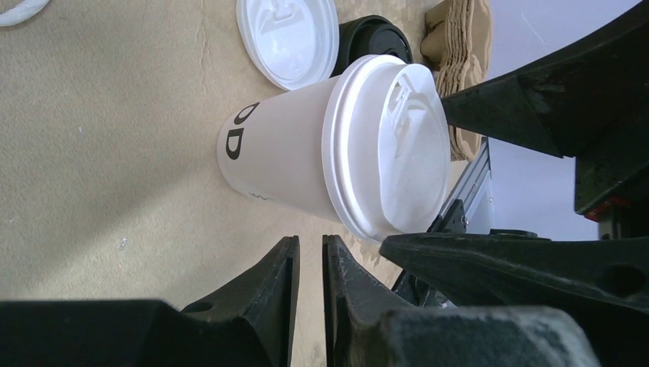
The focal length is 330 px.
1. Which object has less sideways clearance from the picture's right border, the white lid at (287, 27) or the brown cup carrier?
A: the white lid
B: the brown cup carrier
B
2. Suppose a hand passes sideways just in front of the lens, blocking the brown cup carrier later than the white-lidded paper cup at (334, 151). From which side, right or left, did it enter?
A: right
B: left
B
